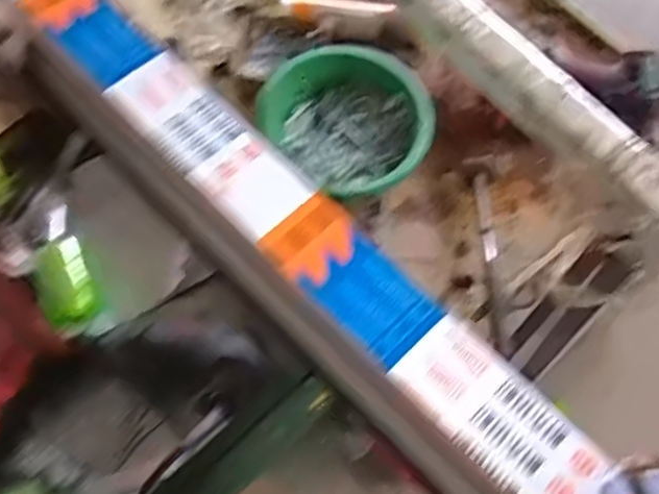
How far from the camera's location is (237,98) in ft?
3.275

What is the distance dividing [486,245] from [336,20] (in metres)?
0.413

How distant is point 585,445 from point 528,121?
0.370 meters

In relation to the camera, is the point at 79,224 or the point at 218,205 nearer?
the point at 218,205

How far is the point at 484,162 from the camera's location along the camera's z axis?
918 mm

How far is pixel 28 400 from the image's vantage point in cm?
73.1

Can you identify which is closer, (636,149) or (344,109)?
(636,149)

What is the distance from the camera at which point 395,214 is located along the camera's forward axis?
90.5 centimetres

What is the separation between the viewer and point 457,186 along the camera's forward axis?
0.935 metres

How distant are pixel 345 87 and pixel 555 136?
330 millimetres

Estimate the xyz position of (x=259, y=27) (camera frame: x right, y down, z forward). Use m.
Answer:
(-0.106, -0.331, 1.029)

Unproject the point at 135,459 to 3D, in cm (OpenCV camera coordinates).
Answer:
(-20.4, 22.3, 72.5)

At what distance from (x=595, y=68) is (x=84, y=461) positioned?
2.619 ft

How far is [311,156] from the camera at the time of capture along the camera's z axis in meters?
0.914

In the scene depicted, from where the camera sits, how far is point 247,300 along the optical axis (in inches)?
24.48

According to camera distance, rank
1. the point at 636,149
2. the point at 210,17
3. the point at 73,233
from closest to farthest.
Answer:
the point at 636,149, the point at 73,233, the point at 210,17

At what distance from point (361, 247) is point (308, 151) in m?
0.383

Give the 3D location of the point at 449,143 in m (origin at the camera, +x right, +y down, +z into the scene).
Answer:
(0.181, -0.156, 1.006)

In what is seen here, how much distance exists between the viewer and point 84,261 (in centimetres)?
76.8

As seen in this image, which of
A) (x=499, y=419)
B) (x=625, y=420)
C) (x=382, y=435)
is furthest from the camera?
(x=625, y=420)

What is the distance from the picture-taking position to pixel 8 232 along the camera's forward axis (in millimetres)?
808

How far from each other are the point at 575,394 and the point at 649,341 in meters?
0.191

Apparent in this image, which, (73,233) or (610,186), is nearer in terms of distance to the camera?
(610,186)
